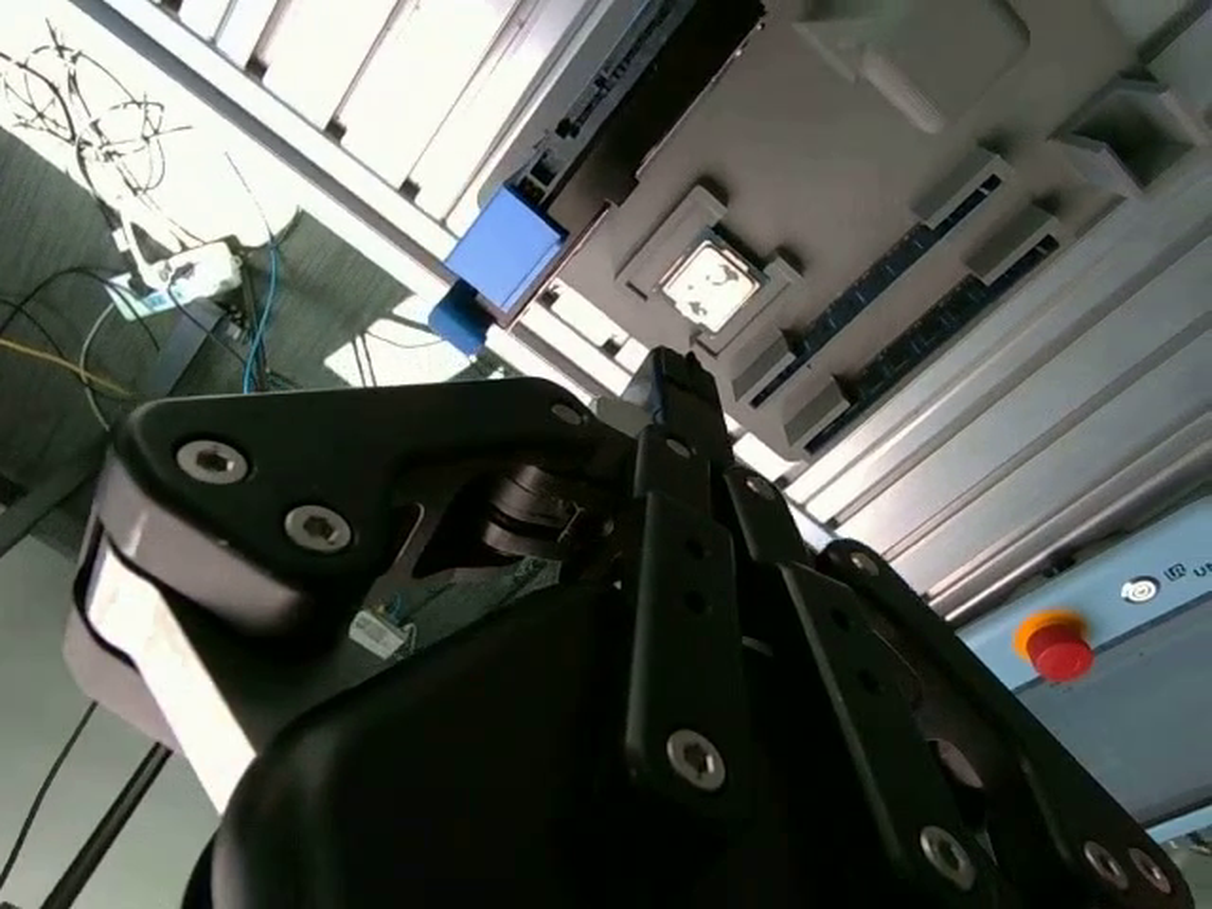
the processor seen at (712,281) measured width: 3 centimetres
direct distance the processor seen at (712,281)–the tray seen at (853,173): 7 centimetres
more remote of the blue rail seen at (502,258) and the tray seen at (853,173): the tray
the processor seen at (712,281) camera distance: 33 centimetres
